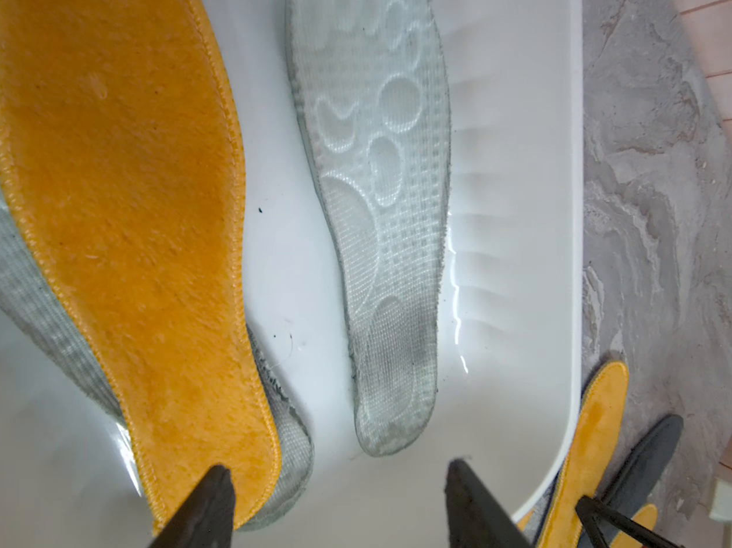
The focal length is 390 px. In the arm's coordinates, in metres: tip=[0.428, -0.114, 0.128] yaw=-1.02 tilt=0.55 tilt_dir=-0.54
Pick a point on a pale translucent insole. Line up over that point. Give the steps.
Pale translucent insole: pixel (368, 78)
Where the gripper would land: (246, 343)
Offset right in the picture ≈ 0.067 m
Offset up in the picture ≈ 0.108 m
Picture right, in the arm's axes = (cos(yaw), sin(yaw)) = (cos(-1.02), sin(-1.02)) = (0.523, -0.852)
Picture up, in the arm's axes = (-sin(yaw), cos(yaw)) = (0.852, 0.523)
Move = offset right × picture right + offset up × picture up = 0.067 × (0.523, -0.852) + 0.108 × (0.852, 0.523) = (0.127, -0.001) m
Target = tip + move = (0.428, -0.114) + (0.127, -0.001) = (0.555, -0.115) m
Length of the move = √(0.127² + (-0.001)²) = 0.127 m
Lined up to begin with (within 0.02 m)? 0.127 ≥ 0.02, so no
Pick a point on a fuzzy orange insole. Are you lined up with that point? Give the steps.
Fuzzy orange insole: pixel (116, 140)
Where the gripper would land: (246, 343)
Offset right in the picture ≈ -0.040 m
Offset up in the picture ≈ 0.078 m
Picture right, in the arm's axes = (cos(yaw), sin(yaw)) = (cos(-1.02), sin(-1.02)) = (0.523, -0.852)
Picture up, in the arm's axes = (-sin(yaw), cos(yaw)) = (0.852, 0.523)
Move = offset right × picture right + offset up × picture up = -0.040 × (0.523, -0.852) + 0.078 × (0.852, 0.523) = (0.046, 0.075) m
Target = tip + move = (0.428, -0.114) + (0.046, 0.075) = (0.474, -0.039) m
Length of the move = √(0.046² + 0.075²) = 0.088 m
Lined up (within 0.02 m)? 0.088 ≥ 0.02, so no
